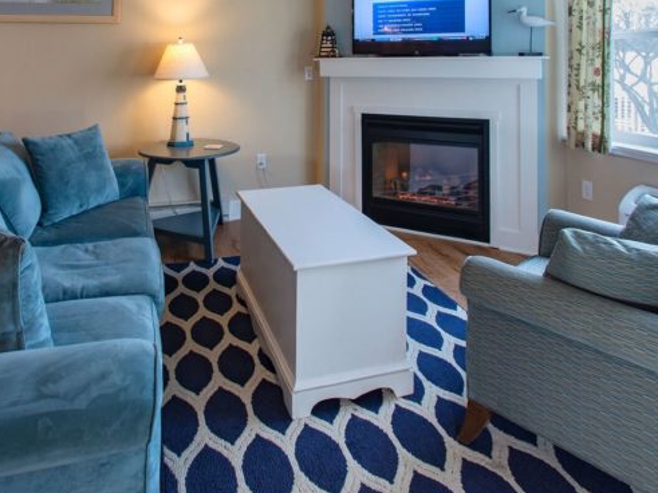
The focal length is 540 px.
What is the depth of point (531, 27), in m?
3.287
